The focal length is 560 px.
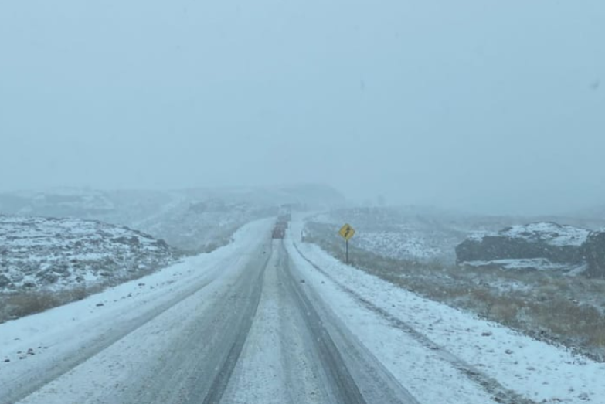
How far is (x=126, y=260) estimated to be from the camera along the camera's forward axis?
95.6ft

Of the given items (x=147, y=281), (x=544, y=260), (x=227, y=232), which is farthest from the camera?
(x=227, y=232)

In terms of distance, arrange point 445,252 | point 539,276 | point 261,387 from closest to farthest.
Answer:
1. point 261,387
2. point 539,276
3. point 445,252

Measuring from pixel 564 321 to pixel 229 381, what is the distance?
9.33m

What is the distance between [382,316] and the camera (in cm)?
1402

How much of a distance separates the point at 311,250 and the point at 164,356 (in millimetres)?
29422

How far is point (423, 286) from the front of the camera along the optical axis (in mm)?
20806

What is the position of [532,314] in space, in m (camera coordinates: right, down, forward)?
(5.87, 2.84, 14.80)

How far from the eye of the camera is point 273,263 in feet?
93.9

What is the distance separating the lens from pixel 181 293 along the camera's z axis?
17859 millimetres

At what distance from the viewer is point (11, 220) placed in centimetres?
4242

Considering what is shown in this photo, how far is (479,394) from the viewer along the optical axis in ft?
25.1

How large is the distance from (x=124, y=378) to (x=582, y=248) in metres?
27.0

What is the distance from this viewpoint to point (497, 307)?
608 inches

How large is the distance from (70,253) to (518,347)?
22.5m

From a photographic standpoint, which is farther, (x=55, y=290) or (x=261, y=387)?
(x=55, y=290)

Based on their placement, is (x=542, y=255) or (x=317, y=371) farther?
(x=542, y=255)

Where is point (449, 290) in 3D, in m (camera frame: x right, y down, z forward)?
(5.08, 3.04, 19.93)

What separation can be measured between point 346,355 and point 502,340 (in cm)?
347

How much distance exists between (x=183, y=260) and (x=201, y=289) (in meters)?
13.6

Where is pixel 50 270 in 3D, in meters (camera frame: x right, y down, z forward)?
(-10.01, 2.73, 21.84)

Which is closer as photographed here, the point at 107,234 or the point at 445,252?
the point at 107,234

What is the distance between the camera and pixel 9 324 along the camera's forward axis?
12722mm
